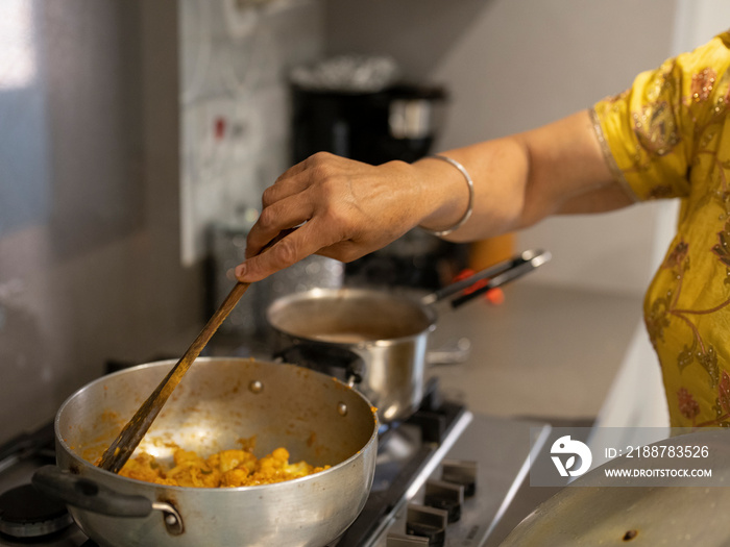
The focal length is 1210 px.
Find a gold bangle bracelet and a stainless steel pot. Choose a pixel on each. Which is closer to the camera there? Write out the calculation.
Gold bangle bracelet: at (468, 205), depth: about 112.9 cm
Stainless steel pot: at (375, 332), depth: about 127.1 cm
Depths: 112.9 < 127.1
Closer to the camera: gold bangle bracelet
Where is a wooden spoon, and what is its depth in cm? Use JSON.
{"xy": [165, 388], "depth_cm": 96.8}
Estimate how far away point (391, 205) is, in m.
1.02
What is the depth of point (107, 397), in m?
1.04
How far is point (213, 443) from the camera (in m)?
1.11
